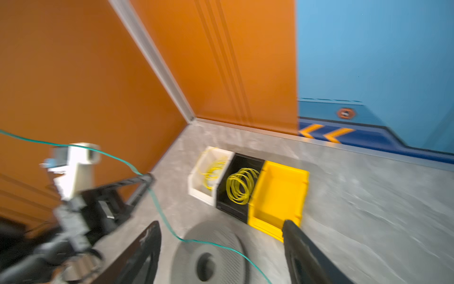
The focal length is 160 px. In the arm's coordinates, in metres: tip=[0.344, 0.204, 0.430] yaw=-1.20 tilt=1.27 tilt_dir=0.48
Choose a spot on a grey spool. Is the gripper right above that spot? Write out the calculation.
Grey spool: at (204, 263)
Spot straight below the gripper: below the image
Gap right in the image ≈ -0.186 m
Gap up in the image ≈ 0.048 m
Image right, in the arm's axes = (cos(yaw), sin(yaw)) = (cos(-1.20), sin(-1.20)) = (0.362, -0.932)
Image up, in the arm's axes = (-sin(yaw), cos(yaw)) = (0.932, 0.362)
Move = gap right * image right + gap up * image up = -0.186 * (0.362, -0.932) + 0.048 * (0.932, 0.362) = (-0.023, 0.191) m
Target = tip + move = (0.344, 0.204) + (-0.023, 0.191) = (0.321, 0.395) m
Distance to move = sqrt((-0.023)^2 + 0.191^2) = 0.192 m
Lined up (within 0.02 m)? 0.192 >= 0.02, so no
